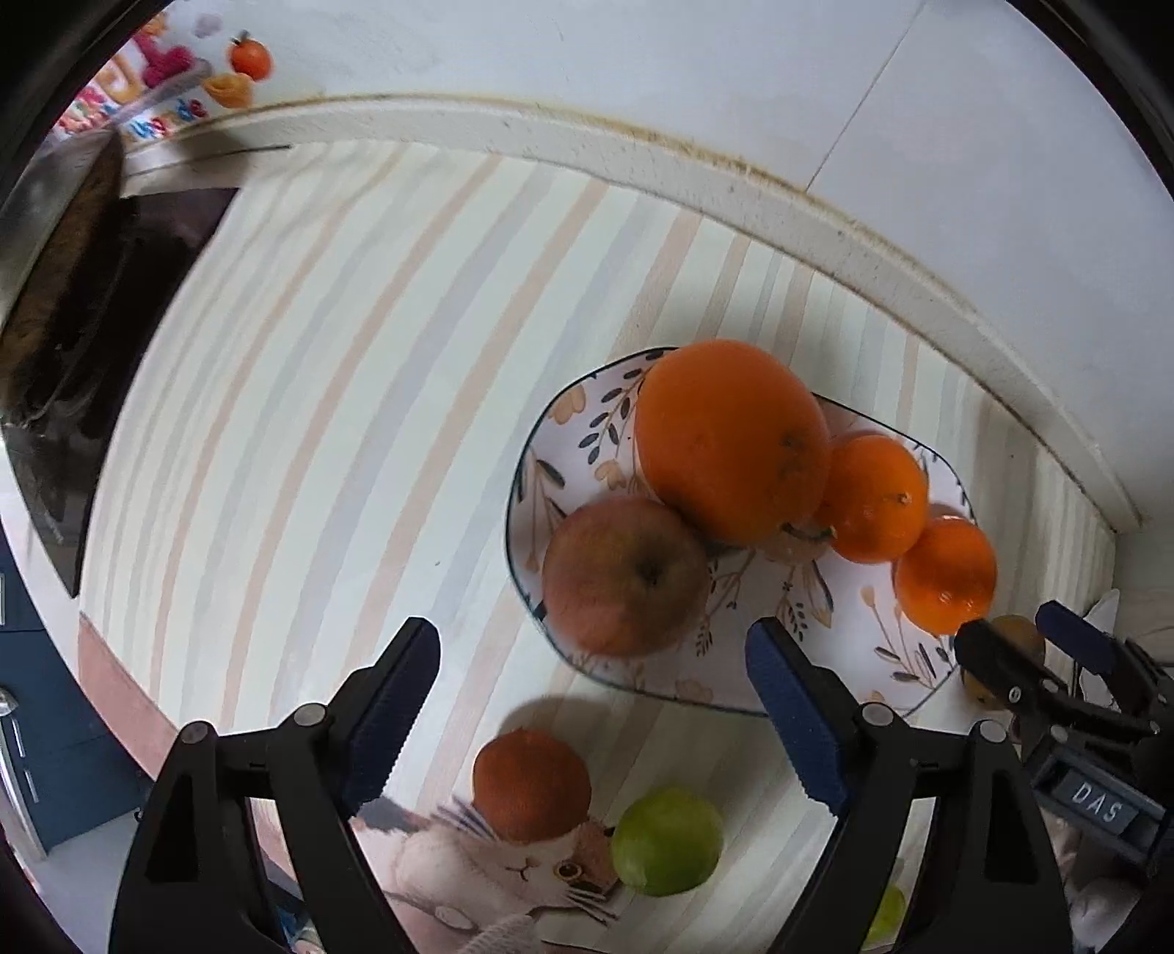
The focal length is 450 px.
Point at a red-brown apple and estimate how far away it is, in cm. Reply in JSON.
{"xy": [624, 577], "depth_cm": 14.4}
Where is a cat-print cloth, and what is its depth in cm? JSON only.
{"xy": [514, 867], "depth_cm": 18.7}
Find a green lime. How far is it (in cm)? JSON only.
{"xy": [668, 841], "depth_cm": 15.3}
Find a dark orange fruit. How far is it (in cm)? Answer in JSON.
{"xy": [533, 786], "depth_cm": 15.3}
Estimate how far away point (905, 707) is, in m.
0.184
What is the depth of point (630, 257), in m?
0.235
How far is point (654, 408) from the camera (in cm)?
15.9
